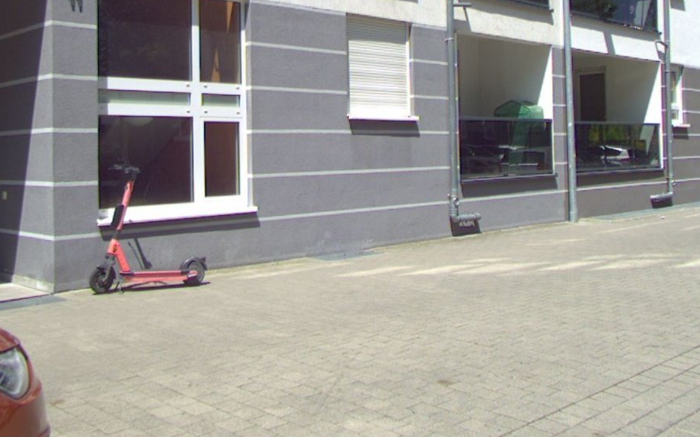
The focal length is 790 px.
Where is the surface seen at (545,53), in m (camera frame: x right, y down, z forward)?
(3.45, -2.85, 14.29)

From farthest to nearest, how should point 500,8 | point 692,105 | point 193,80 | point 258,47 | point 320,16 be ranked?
point 692,105, point 500,8, point 320,16, point 258,47, point 193,80

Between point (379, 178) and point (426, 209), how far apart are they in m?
1.14

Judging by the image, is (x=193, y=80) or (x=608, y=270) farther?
(x=608, y=270)

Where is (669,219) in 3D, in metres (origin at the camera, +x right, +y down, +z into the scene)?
(5.57, -0.04, 14.78)

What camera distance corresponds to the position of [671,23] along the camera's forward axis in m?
17.5

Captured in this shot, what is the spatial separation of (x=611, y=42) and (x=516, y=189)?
434cm

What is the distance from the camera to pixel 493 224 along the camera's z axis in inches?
506

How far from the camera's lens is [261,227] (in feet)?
30.1

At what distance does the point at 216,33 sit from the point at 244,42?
0.75 m

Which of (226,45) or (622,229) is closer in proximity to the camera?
(226,45)

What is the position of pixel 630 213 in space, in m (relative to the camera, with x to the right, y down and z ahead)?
(5.28, -0.14, 15.85)

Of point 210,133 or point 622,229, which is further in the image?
point 622,229

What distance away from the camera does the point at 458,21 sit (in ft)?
39.4

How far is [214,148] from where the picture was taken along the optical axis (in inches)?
386

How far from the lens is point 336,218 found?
1016cm

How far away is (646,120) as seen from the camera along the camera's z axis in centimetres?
1794

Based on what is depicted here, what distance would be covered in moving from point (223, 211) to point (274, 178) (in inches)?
34.4

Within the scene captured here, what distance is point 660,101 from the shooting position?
1770cm

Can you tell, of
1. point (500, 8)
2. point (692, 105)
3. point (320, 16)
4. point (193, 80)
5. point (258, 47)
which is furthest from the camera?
point (692, 105)

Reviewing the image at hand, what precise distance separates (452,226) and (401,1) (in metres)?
3.29

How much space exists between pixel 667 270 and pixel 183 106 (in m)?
5.50

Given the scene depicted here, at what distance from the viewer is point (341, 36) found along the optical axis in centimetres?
1009
